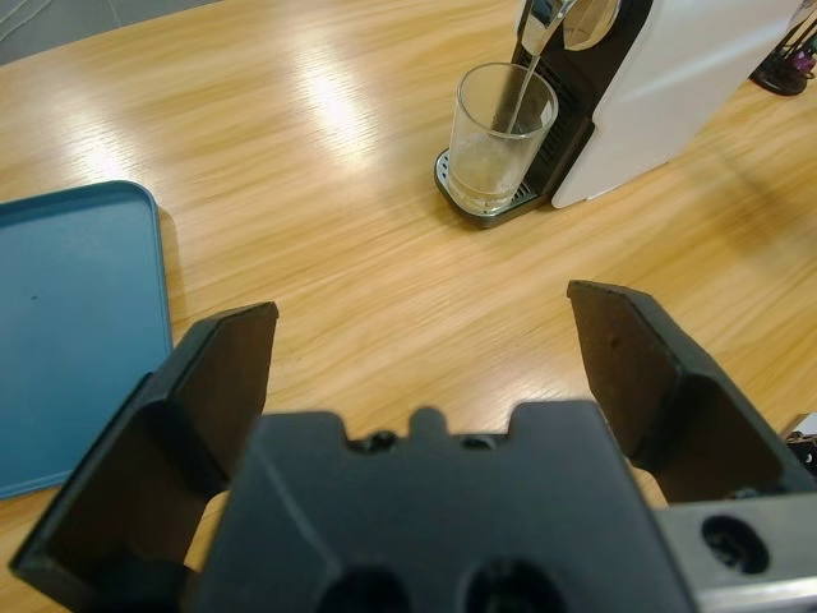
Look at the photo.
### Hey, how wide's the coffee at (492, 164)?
5.5 cm

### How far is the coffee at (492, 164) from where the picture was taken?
28.3 cm

